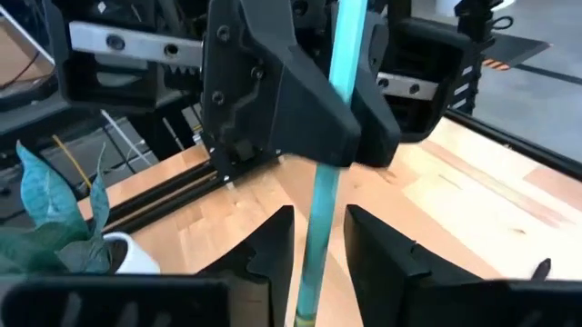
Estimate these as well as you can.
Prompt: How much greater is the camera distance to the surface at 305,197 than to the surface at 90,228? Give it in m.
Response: 0.127 m

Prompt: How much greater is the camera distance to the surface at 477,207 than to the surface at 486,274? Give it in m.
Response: 0.064 m

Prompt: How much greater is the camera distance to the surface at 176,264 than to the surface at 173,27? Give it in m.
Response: 0.318 m

